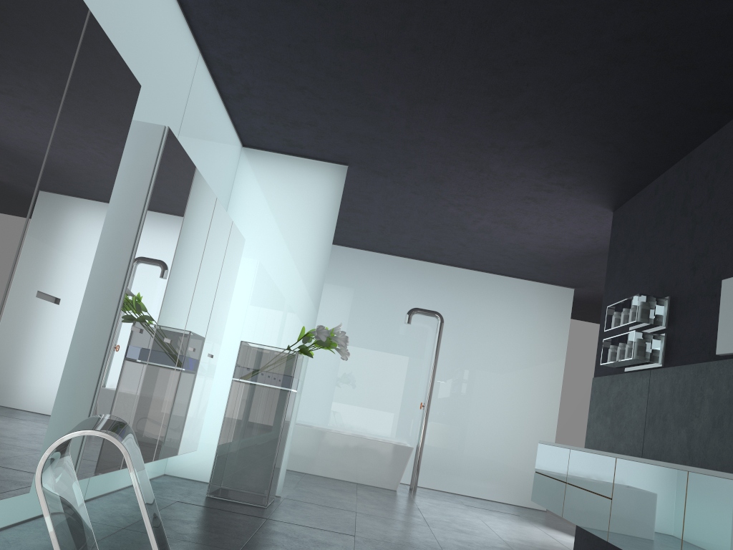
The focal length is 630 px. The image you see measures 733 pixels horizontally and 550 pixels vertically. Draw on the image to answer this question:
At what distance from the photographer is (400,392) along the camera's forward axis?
10719 millimetres

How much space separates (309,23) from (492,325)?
718cm

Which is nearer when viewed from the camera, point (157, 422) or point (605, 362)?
point (157, 422)

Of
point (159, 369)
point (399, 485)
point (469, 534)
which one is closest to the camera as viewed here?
point (159, 369)

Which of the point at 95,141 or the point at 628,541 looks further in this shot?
the point at 628,541

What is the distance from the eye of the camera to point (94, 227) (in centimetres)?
329

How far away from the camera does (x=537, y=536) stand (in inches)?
294

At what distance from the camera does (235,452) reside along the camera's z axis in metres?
6.02

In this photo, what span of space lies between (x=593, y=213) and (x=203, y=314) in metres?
4.63

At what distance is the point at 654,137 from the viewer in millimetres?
5482

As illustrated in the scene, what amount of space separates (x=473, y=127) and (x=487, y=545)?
4033 millimetres

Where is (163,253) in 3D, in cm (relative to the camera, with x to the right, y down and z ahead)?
(-140, -25, 437)

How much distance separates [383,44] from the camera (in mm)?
4857

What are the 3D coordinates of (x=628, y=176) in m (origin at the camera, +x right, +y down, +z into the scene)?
(2.61, -1.12, 6.32)

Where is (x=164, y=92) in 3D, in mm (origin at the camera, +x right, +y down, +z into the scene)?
(-1552, -1510, 4872)

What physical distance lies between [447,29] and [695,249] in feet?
8.84

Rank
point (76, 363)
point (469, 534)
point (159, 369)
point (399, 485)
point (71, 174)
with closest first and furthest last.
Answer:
point (71, 174), point (76, 363), point (159, 369), point (469, 534), point (399, 485)

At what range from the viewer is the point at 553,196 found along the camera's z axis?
7.20m

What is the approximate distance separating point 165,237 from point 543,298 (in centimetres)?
806

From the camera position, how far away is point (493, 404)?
10694mm

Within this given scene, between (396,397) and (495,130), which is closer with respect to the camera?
(495,130)

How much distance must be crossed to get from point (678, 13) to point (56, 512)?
13.9 ft

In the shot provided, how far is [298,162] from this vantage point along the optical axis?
7.41 m
